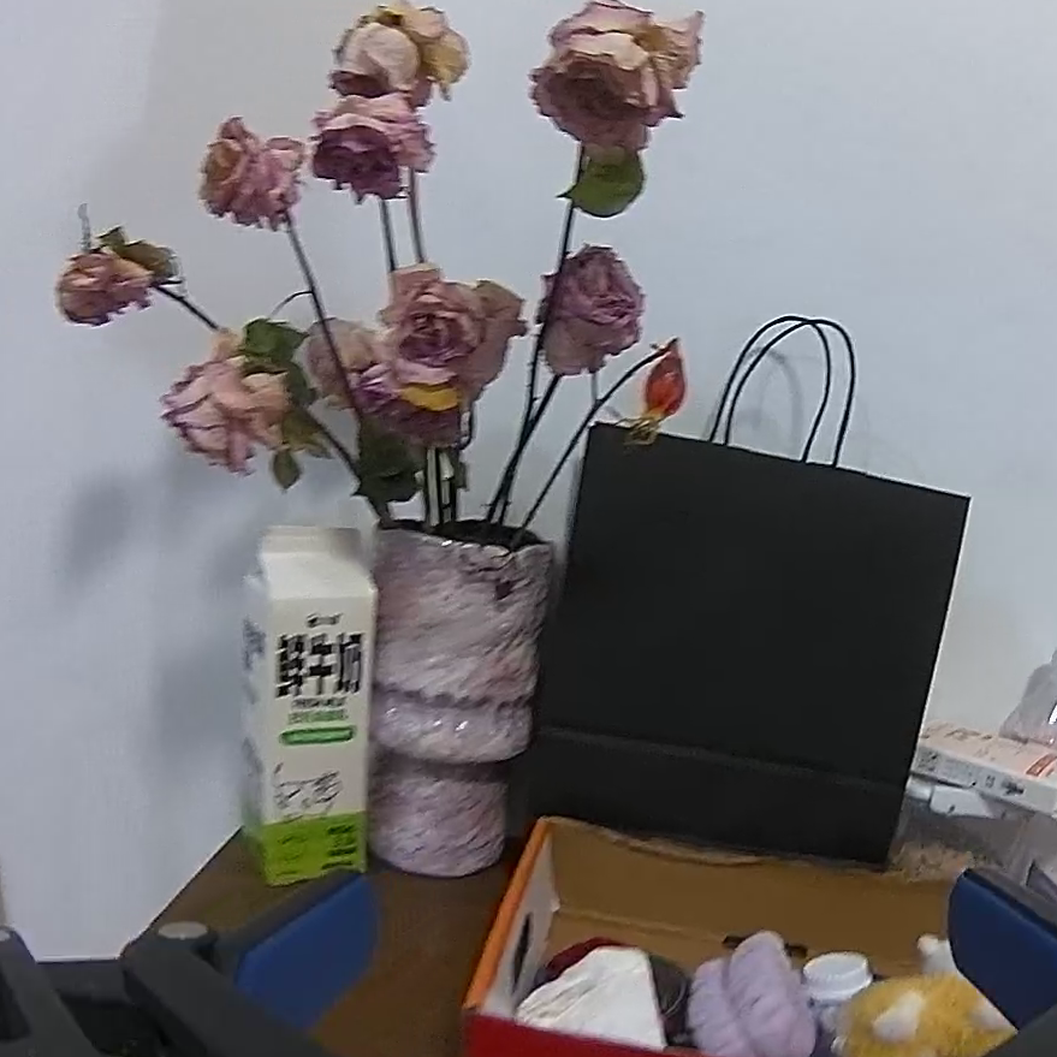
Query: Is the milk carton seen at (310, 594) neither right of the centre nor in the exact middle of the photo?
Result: Yes.
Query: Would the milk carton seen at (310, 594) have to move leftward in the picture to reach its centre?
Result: No.
